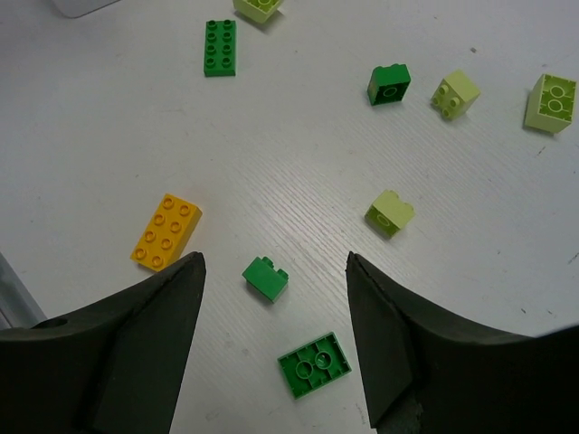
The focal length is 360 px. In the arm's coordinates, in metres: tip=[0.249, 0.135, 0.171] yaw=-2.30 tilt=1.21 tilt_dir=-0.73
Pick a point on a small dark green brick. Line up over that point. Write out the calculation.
Small dark green brick: pixel (264, 279)
Going straight down, the gripper lands at: (281, 302)
Offset right in the picture ≈ -0.013 m
Offset up in the picture ≈ 0.014 m
Picture right, in the arm's axes = (cos(yaw), sin(yaw)) = (cos(-2.30), sin(-2.30)) = (-0.666, -0.746)
Picture up, in the arm's axes = (-sin(yaw), cos(yaw)) = (0.746, -0.666)
Move = offset right * picture right + offset up * picture up = -0.013 * (-0.666, -0.746) + 0.014 * (0.746, -0.666) = (0.019, 0.000) m
New position = tip + move = (0.249, 0.135) + (0.019, 0.000) = (0.268, 0.135) m
Distance to move = sqrt(0.019^2 + 0.000^2) = 0.019 m
Lined up before the move (within 0.02 m)? 0.019 < 0.02, so yes
